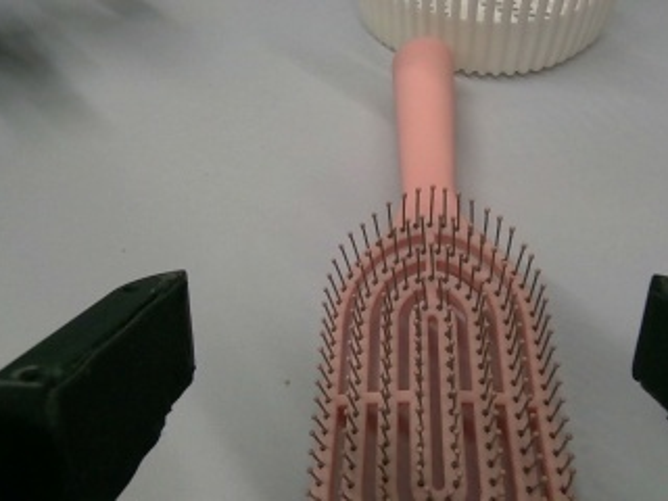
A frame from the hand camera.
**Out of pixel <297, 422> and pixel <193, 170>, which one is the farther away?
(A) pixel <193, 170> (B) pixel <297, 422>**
A

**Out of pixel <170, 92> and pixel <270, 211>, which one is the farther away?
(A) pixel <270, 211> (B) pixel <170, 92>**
B

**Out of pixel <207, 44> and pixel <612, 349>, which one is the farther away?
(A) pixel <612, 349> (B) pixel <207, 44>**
B

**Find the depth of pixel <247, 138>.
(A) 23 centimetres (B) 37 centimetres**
A

